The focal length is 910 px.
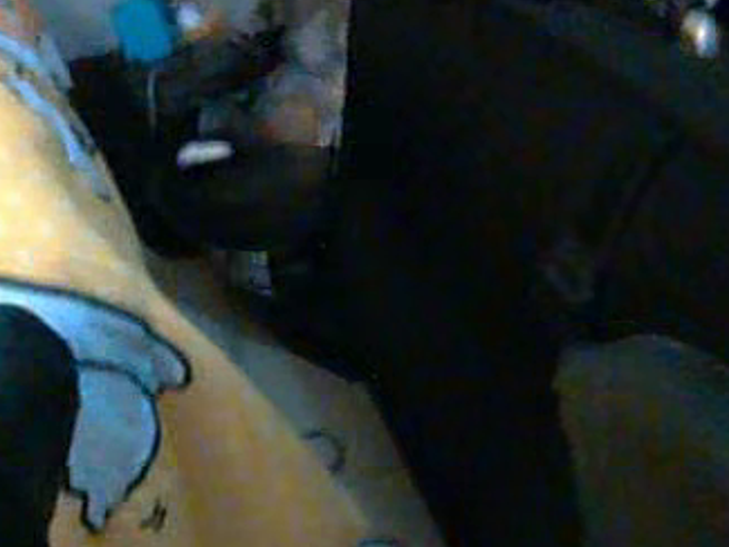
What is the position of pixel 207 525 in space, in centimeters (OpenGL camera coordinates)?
(-10.7, -17.1, -61.1)

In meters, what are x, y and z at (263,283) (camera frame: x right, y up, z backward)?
(-0.141, -0.015, -1.260)

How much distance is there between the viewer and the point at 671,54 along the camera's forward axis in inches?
24.50

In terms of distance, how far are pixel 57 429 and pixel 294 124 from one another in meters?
1.17

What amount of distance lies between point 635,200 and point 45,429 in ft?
1.75

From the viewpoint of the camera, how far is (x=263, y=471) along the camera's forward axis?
0.61m

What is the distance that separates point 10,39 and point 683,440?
31.84 inches

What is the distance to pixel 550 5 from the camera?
707 millimetres

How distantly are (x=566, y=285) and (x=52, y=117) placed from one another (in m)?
0.39

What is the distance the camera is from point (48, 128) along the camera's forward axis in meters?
0.62

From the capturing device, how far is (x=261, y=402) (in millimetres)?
592

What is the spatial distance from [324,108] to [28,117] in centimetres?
63.9

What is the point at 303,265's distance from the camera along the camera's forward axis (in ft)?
4.07

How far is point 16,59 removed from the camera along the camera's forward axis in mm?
739

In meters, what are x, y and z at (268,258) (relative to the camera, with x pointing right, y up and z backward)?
(-0.133, 0.019, -1.241)

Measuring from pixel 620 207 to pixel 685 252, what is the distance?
5.9 cm

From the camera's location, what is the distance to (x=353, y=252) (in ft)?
3.59

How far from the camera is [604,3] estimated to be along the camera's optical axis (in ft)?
2.37
